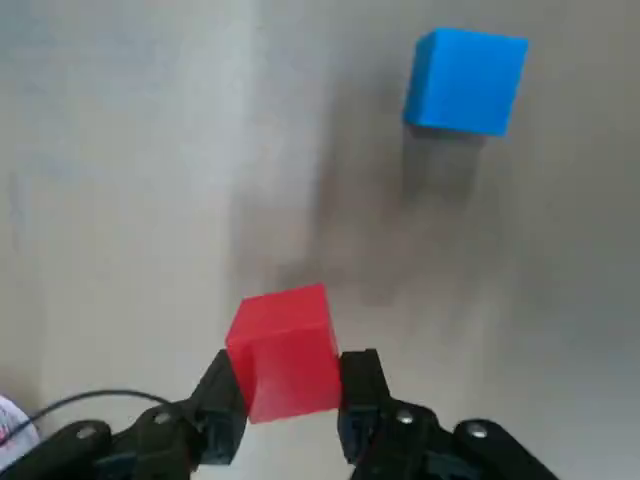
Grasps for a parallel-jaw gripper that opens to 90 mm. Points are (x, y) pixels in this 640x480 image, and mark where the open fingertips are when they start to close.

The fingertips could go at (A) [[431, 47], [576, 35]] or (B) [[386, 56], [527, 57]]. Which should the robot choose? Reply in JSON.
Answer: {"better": "B", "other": "finger_hits_object"}

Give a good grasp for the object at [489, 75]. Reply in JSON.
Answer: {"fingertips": [[384, 42], [527, 84]]}

